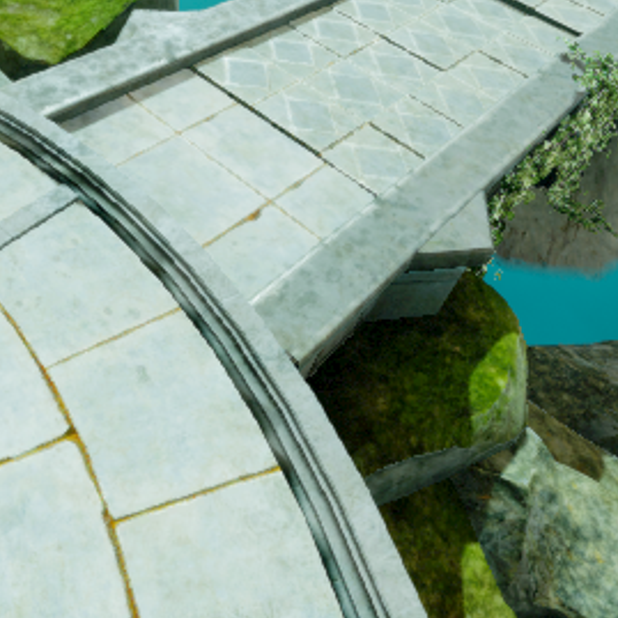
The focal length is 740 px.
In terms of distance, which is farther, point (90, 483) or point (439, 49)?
point (439, 49)

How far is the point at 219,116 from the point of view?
807 cm

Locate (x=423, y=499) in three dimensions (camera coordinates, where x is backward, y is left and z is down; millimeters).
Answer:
(-8033, -1016, 1748)

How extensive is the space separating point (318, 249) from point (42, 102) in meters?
3.18

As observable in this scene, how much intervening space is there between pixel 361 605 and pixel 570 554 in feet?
13.2

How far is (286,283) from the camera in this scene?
21.3 feet

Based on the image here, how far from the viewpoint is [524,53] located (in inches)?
433

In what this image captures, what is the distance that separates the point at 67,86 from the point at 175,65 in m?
1.44

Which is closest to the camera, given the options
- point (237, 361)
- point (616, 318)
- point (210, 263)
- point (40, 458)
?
point (40, 458)

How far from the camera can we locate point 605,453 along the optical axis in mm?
10732

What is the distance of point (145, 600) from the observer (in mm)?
4748

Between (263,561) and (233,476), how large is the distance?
0.57 metres

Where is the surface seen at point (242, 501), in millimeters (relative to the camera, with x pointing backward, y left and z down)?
(-5335, 503, 1249)

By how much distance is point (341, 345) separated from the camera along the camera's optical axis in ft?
25.7

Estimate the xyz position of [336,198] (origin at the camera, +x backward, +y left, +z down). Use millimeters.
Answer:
(-7761, -249, -1189)

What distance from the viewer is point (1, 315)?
554 cm

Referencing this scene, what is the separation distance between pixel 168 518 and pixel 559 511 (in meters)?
4.94

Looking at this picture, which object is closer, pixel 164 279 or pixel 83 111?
pixel 164 279

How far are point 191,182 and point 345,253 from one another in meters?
1.69

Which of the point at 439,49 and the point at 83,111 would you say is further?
the point at 439,49

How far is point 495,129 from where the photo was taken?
9.05 meters

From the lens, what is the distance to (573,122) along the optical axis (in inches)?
388

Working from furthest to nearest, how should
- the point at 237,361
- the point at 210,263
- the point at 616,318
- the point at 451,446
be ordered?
the point at 616,318 > the point at 451,446 > the point at 210,263 > the point at 237,361
